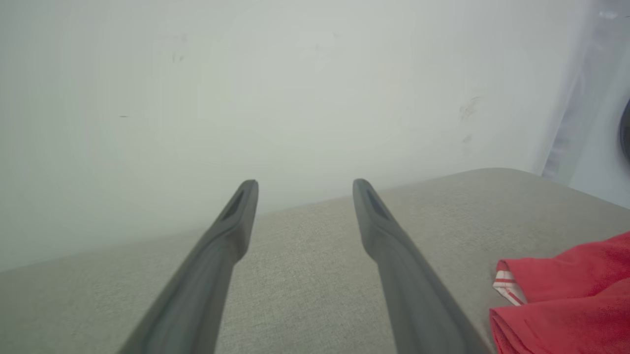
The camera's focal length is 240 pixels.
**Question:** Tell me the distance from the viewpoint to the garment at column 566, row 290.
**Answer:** 21.7 cm.

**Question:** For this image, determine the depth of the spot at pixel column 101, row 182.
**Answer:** 43.0 cm.

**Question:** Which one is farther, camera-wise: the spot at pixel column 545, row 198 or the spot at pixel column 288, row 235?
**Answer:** The spot at pixel column 545, row 198.

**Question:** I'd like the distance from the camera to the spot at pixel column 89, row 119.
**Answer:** 39.4 cm.

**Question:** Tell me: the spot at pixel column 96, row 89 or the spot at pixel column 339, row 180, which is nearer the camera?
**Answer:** The spot at pixel column 96, row 89.

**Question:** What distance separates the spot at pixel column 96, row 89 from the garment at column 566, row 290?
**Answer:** 67.4 cm.

